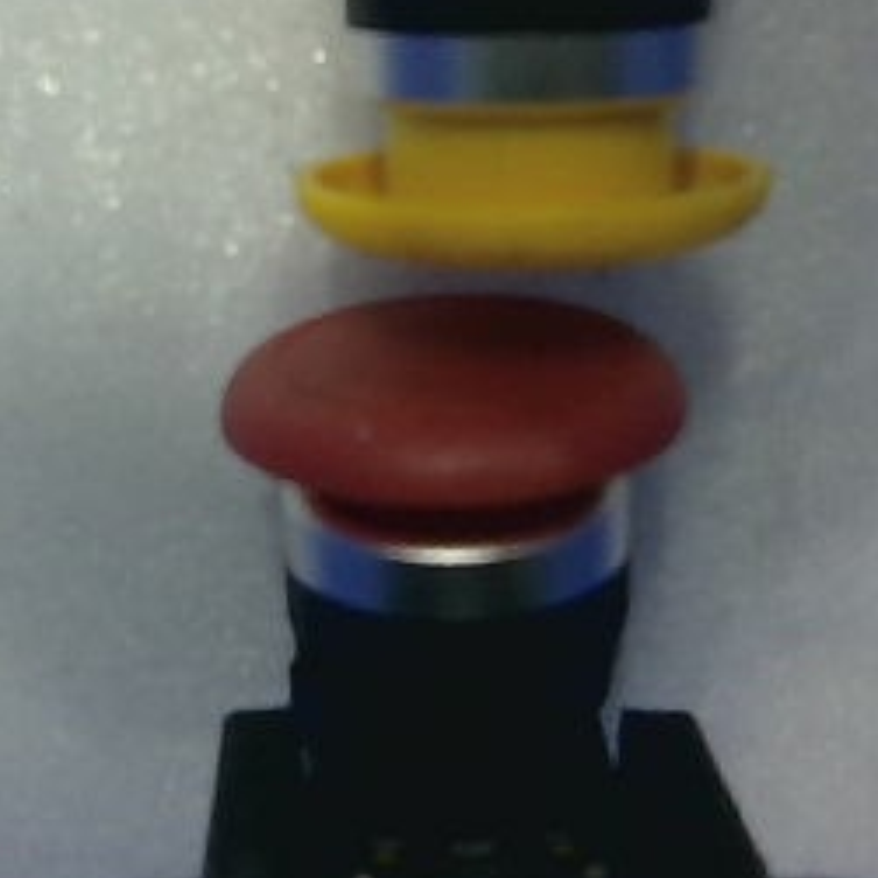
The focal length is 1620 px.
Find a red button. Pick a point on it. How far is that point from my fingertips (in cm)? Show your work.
Where the fingertips would meet: at (457, 818), depth ≈ 16.0 cm
Red button: at (435, 404), depth ≈ 13.0 cm
Ahead = object depth − fingertip depth = 13.0 − 16.0 = -3.0 cm
Right of the fingertips ≈ -0.4 cm
Down from the fingertips ≈ -4.4 cm
Straight-line distance = √(ahead² + right² + down²) = √((-3.0)² + (-0.4)² + (-4.4)²) = 5.3 cm
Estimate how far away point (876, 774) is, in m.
0.175
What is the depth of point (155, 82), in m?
0.151
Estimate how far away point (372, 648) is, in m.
0.131
